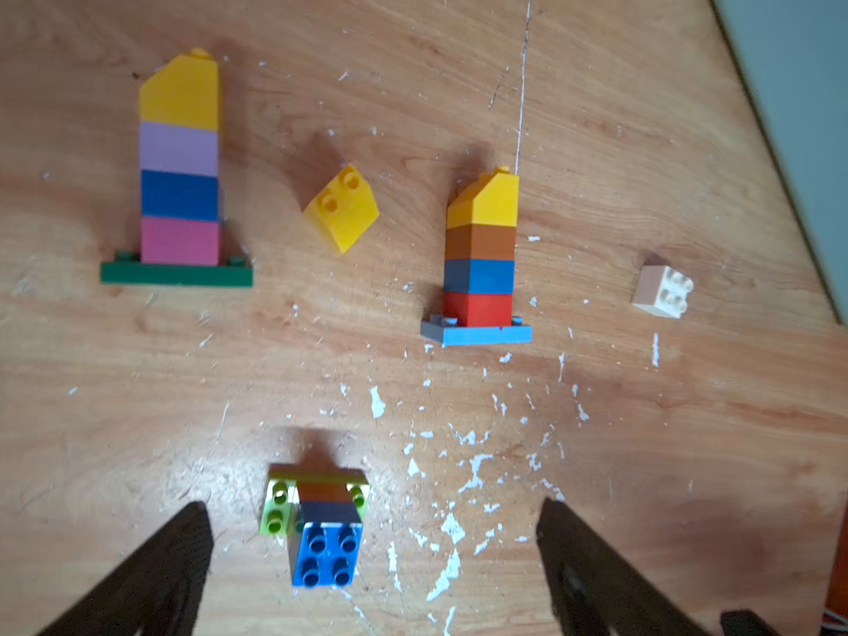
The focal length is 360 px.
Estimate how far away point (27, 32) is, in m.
0.167
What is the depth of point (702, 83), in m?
0.302
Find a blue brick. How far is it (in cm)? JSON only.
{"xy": [177, 196], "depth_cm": 16.4}
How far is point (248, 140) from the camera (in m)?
0.200
